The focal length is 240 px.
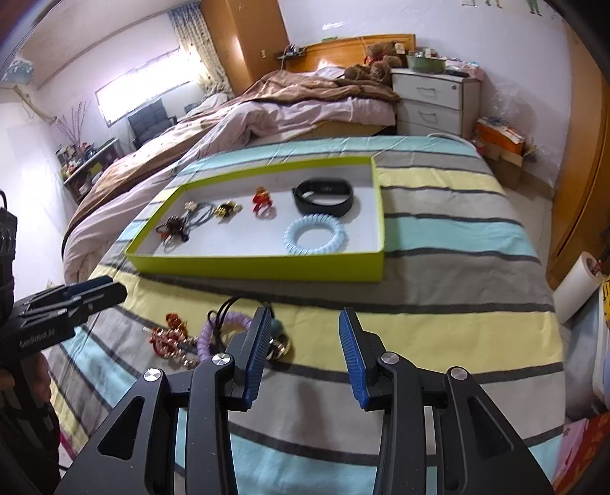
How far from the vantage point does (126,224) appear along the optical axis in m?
0.589

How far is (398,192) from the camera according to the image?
0.785 ft

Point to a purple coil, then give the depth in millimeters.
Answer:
[204,342], 153 millimeters

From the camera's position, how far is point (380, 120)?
3.305ft

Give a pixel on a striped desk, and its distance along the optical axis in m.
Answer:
(458, 228), 0.185 m

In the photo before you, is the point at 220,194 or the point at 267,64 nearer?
the point at 220,194

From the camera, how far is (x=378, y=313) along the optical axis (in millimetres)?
154

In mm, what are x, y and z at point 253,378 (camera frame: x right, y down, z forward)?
(-18, 44, 75)

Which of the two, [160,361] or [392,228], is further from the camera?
[392,228]

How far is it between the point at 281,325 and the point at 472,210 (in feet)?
0.714

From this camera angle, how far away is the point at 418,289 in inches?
6.17

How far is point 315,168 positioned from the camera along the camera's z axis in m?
0.266

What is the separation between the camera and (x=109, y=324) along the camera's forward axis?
0.642 ft

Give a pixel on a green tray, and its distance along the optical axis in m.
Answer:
[266, 266], 0.176 m

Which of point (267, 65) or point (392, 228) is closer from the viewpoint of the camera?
point (392, 228)

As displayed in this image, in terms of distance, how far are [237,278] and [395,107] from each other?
1294mm

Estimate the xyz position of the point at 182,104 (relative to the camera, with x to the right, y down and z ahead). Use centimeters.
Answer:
(-147.0, -183.3, 213.4)

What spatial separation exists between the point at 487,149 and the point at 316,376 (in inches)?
55.23

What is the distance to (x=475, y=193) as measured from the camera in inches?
8.32
